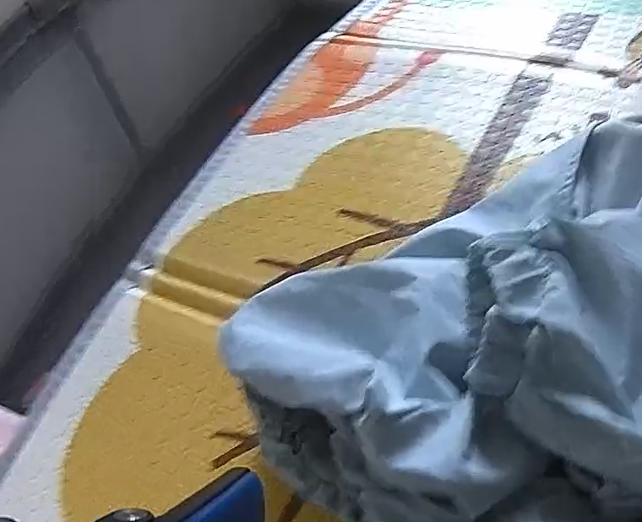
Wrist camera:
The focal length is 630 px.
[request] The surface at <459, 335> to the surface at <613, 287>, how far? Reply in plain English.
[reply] The 3D distance between the surface at <459, 335> and the surface at <613, 287> comes to 6.6 cm.
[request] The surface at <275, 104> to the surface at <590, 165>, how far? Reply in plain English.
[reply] The 3D distance between the surface at <275, 104> and the surface at <590, 165> comes to 30.3 cm.
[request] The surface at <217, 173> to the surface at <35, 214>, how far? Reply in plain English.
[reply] The 3D distance between the surface at <217, 173> and the surface at <35, 214> comes to 100.4 cm.
